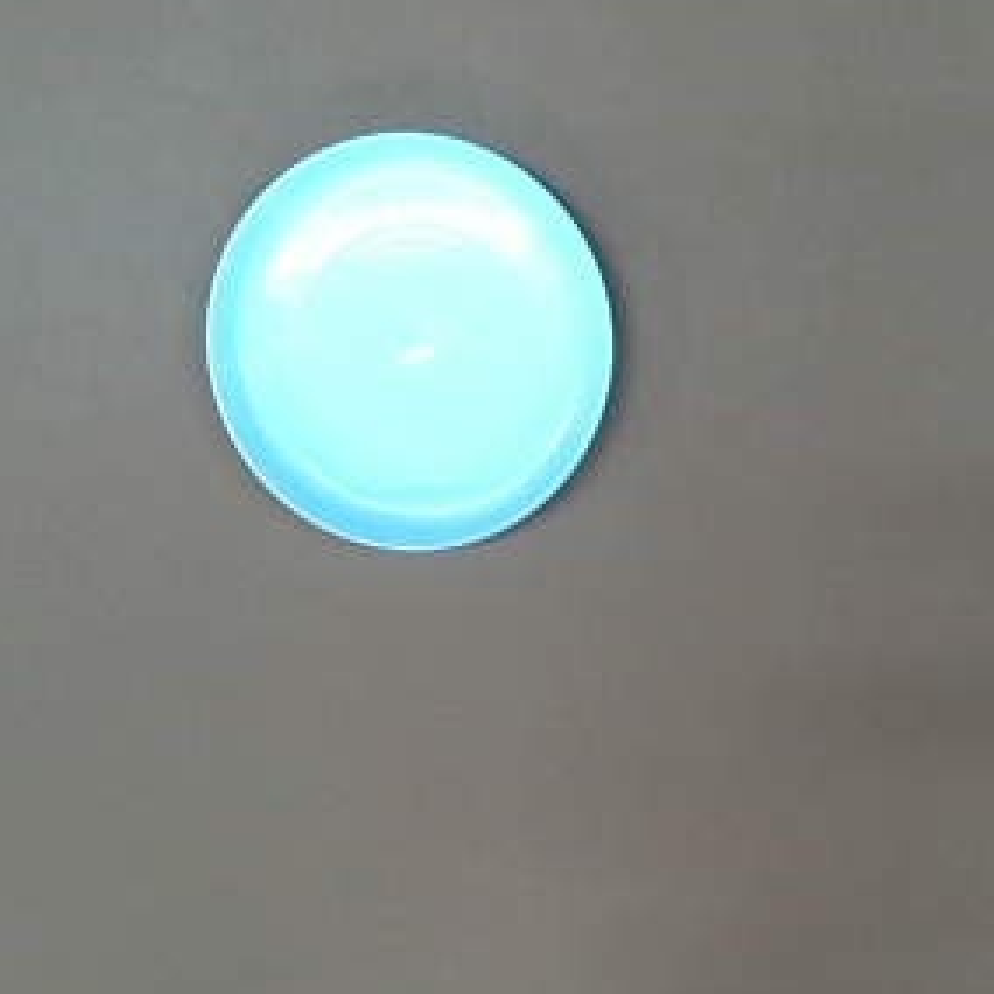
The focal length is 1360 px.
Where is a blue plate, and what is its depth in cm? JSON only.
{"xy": [411, 306], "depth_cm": 61.9}
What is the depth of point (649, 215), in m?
0.61
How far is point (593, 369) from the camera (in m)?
0.61
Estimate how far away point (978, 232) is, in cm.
60.2
